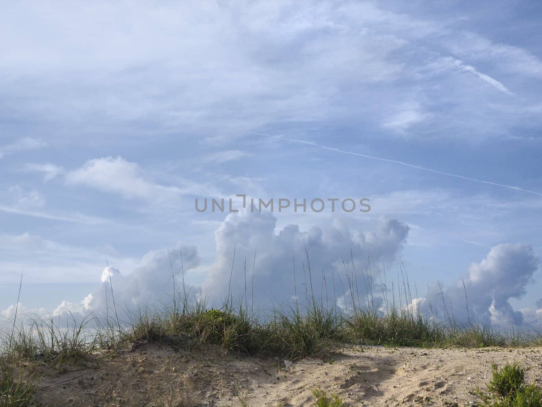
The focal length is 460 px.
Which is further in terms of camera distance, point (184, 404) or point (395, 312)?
point (395, 312)

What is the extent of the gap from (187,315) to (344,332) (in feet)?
8.84

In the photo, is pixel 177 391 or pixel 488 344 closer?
pixel 177 391

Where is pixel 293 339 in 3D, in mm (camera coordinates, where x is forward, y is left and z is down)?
(6971, -350, 2076)

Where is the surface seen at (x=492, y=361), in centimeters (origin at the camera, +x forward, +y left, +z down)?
(615, -301, 216)

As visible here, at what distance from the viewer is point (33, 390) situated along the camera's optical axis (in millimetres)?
5268

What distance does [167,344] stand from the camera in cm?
661

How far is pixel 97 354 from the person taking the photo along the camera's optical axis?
6.40 meters

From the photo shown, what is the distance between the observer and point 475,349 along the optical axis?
25.6 ft

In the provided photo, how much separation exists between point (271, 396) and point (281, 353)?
1204mm

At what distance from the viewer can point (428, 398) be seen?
16.8ft

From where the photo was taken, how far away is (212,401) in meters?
5.61

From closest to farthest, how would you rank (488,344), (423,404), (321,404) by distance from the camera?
1. (321,404)
2. (423,404)
3. (488,344)

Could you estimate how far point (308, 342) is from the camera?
6.95m

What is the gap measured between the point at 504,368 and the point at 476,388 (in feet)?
1.34

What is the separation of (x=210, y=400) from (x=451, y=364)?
10.7 ft

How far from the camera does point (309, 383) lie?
5916 millimetres

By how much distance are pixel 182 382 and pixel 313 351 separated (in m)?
2.00

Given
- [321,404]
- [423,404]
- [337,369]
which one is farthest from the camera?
[337,369]

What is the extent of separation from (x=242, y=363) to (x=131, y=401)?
1.61 meters

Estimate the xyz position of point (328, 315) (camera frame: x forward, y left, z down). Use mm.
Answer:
(7649, -958, 1887)

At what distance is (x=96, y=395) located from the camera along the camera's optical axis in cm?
557

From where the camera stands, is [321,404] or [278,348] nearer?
[321,404]
